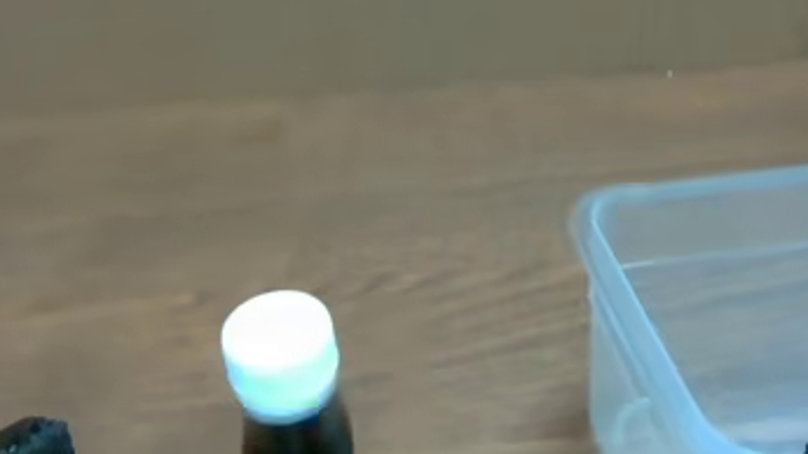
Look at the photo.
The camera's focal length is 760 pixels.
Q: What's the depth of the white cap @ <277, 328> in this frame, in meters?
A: 0.195
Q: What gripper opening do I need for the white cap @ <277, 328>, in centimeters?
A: 2.7
